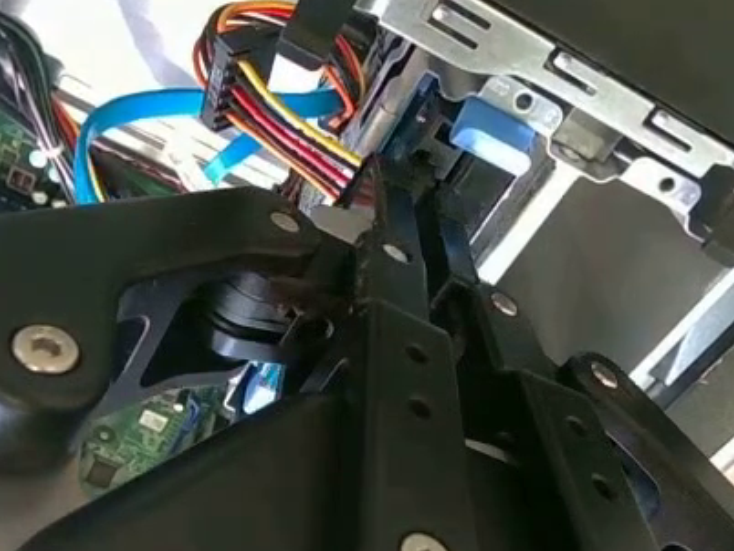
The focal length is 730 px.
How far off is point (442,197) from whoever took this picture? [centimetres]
15.6 cm.

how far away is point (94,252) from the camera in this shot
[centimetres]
8.9 cm.

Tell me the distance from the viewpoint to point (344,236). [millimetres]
128 mm.

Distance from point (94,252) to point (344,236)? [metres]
0.049 m.

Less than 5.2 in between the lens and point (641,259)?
No.

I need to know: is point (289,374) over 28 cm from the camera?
No.

